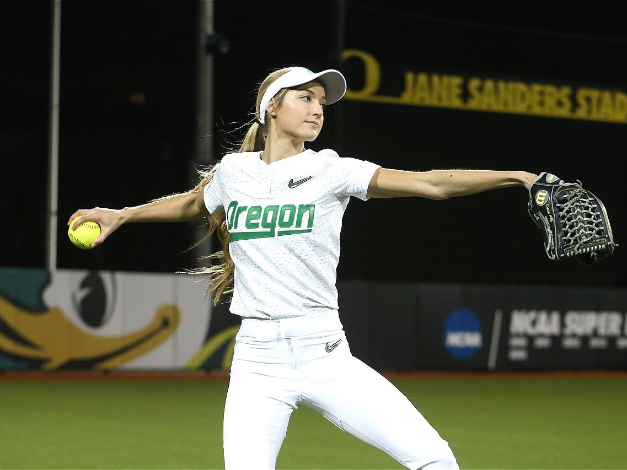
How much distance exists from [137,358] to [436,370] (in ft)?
17.7

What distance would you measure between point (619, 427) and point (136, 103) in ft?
83.2

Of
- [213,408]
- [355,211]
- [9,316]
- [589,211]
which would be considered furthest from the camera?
[355,211]

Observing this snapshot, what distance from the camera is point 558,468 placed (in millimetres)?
7893

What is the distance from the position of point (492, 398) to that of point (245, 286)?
382 inches

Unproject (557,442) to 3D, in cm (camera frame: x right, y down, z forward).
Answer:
(219, 186, 932)

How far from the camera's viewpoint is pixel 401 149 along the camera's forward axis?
2379cm

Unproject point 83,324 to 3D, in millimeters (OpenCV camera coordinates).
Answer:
(-3275, 1280, 14868)

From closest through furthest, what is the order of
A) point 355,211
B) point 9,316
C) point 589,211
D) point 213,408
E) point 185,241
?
point 589,211 → point 213,408 → point 9,316 → point 355,211 → point 185,241

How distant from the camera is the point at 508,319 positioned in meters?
18.1

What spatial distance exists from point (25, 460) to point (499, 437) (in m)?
4.26

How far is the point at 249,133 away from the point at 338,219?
755mm

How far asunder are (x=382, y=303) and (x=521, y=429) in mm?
6982

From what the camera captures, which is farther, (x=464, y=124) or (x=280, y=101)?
(x=464, y=124)

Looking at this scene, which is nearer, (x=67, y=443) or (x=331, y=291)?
(x=331, y=291)

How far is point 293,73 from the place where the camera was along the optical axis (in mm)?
4387

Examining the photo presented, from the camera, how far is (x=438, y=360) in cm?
1755

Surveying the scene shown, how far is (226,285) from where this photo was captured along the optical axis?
4.80m

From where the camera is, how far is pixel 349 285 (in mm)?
16763

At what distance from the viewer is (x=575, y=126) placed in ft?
82.5

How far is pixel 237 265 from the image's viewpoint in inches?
170

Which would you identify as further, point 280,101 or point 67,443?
point 67,443

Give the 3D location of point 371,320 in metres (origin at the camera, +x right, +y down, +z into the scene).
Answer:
(0.94, 1.40, 16.92)
